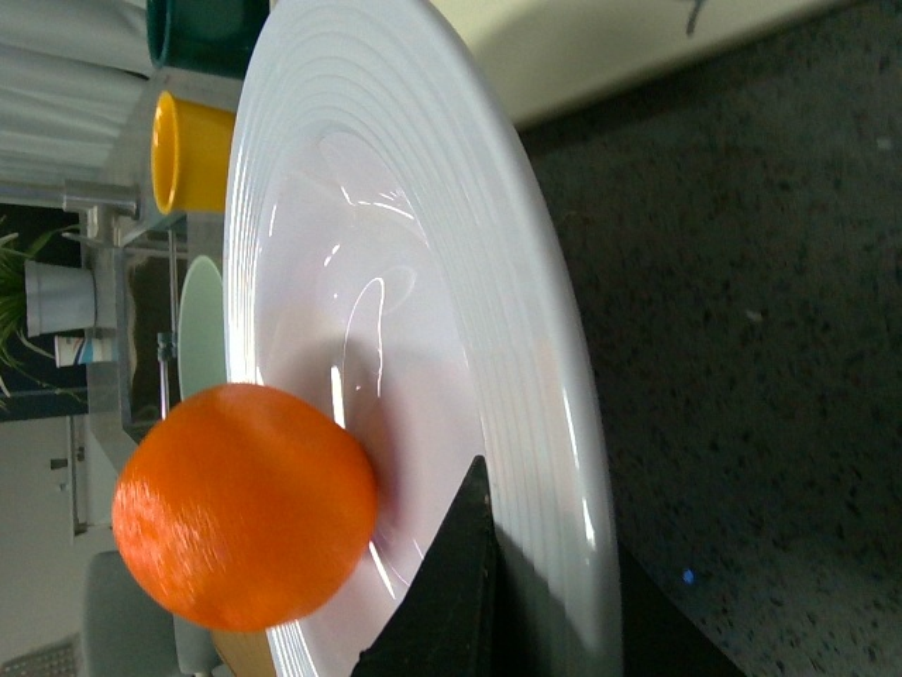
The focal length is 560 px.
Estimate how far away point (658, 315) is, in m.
0.163
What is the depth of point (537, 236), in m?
0.064
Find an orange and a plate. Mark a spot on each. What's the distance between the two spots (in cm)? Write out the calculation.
Orange: at (245, 497), depth ≈ 14.6 cm
Plate: at (399, 295), depth ≈ 15.8 cm
Gap in the image plane ≈ 6.6 cm
Depth gap = 15.8 - 14.6 = 1.2 cm
Total distance = sqrt(gap in the image plane^2 + depth gap^2) = sqrt(6.6^2 + 1.2^2) = 6.7 cm
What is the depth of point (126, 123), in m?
0.958
